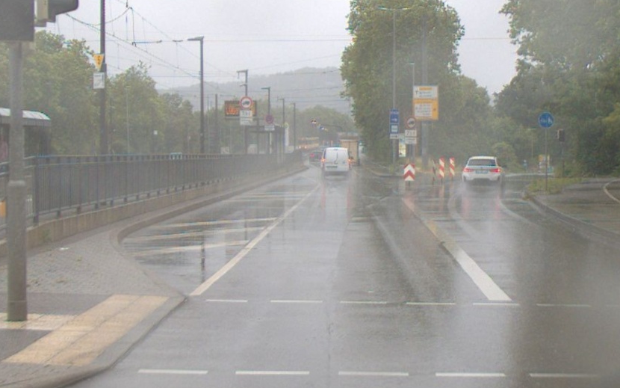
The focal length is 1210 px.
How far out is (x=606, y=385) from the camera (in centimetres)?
805

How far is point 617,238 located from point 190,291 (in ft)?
36.8

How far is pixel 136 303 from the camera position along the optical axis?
39.3 feet

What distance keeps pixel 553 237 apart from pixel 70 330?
38.5m

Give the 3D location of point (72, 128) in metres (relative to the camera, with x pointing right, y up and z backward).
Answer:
(-2.07, 0.55, -10.64)

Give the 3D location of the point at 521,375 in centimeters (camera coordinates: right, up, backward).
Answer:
(149, -121, -843)

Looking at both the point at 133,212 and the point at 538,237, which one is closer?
the point at 133,212

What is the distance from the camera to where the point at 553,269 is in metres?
46.8

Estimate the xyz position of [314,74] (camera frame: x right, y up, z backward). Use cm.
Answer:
(18, 536, -5672)

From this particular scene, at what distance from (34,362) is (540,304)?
3977 centimetres

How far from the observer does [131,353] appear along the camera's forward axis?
909 cm

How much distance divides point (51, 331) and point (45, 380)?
85.8 inches

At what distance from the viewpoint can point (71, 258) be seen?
16042 millimetres

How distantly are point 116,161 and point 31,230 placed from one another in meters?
7.10

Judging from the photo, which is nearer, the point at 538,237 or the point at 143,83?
the point at 143,83

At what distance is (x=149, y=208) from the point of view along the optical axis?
88.9 feet

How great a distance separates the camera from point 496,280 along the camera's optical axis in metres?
14.5

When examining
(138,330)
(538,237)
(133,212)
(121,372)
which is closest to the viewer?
(121,372)

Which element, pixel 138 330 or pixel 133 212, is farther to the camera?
pixel 133 212

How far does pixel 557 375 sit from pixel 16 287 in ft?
22.5

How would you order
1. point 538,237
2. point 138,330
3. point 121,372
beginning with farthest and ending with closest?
point 538,237
point 138,330
point 121,372

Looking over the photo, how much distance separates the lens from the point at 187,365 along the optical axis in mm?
8746

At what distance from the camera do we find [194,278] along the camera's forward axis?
48.4ft
